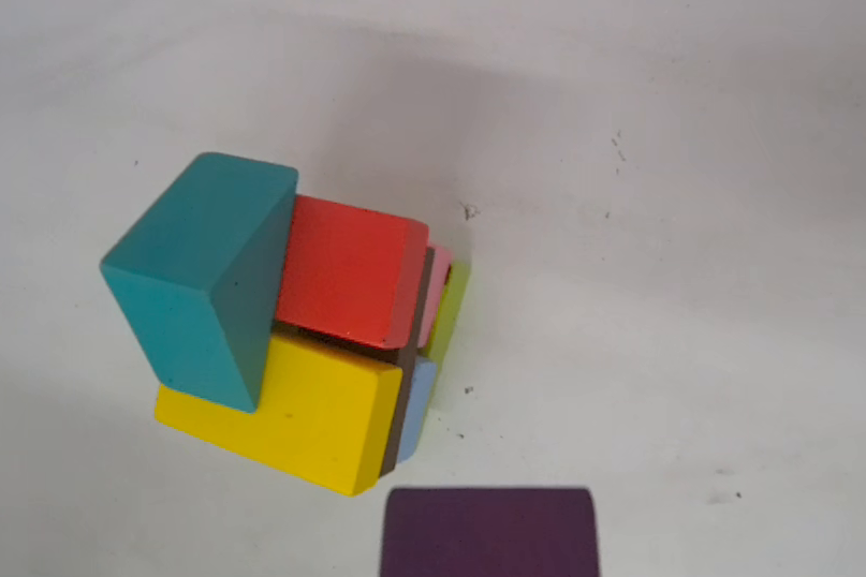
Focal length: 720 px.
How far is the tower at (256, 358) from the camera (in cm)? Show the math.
True size: about 6.4 cm
Edge pixels: (222, 447), (319, 199)
Apparent size = sqrt((319 - 222)^2 + (447 - 199)^2) = 266 px
Depth = focal length * true size / apparent size = 720 * 6.4 / 266 = 17.3 cm
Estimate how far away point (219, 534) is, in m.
0.256
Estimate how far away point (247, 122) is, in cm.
25.2
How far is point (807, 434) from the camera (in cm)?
20.0
